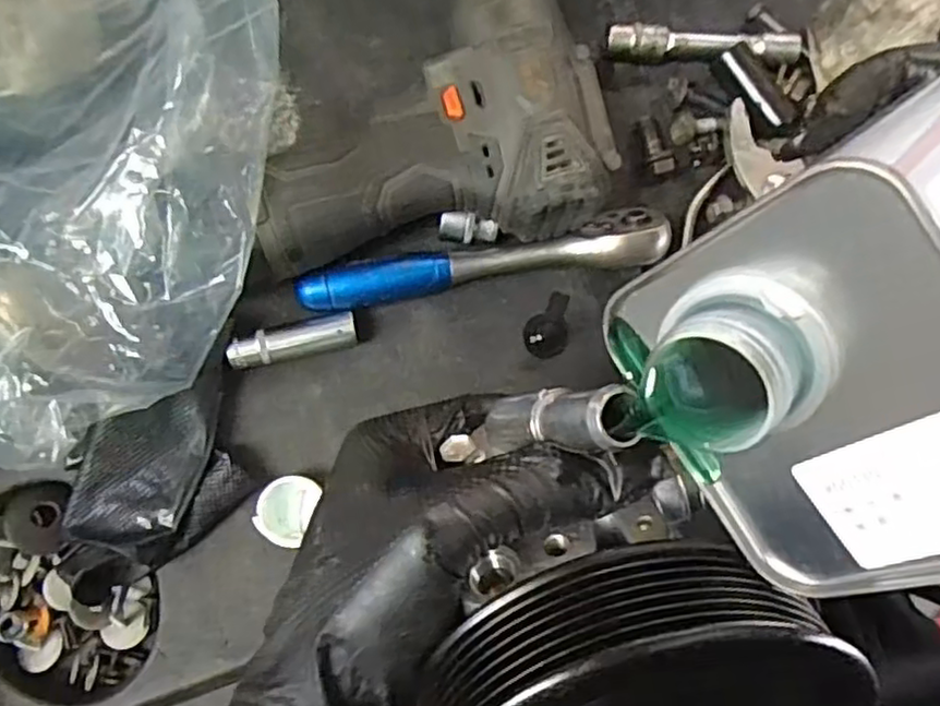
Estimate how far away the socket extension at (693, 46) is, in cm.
35.9
